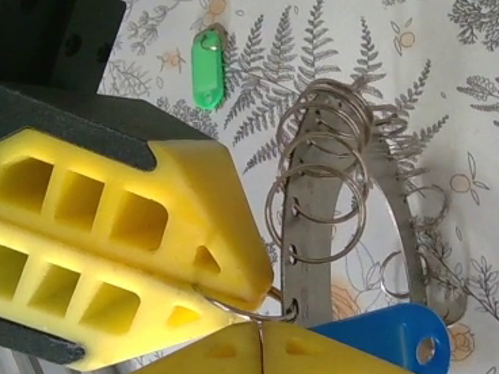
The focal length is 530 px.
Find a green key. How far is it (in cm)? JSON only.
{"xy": [206, 53], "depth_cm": 31.4}
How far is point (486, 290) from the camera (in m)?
0.214
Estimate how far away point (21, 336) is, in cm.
11.0
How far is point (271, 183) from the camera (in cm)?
28.1
